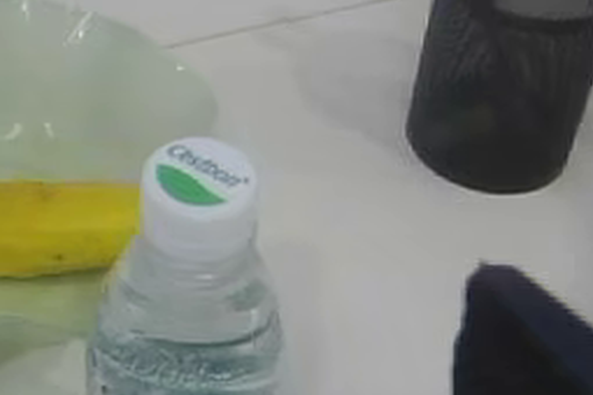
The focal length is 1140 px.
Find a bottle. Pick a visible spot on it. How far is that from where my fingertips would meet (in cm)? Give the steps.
Where the fingertips would meet: pixel (164, 349), depth ~ 12.0 cm
Bottle: pixel (184, 391), depth ~ 32.8 cm
Ahead = object depth - fingertip depth = 32.8 - 12.0 = 20.8 cm
Right of the fingertips ~ 1.0 cm
Down from the fingertips ~ 6.7 cm
Straight-line distance = sqrt(ahead**2 + right**2 + down**2) = sqrt(20.8**2 + 1.0**2 + 6.7**2) = 21.9 cm
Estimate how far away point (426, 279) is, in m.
0.513
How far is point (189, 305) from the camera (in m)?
0.318
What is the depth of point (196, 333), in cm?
32.2
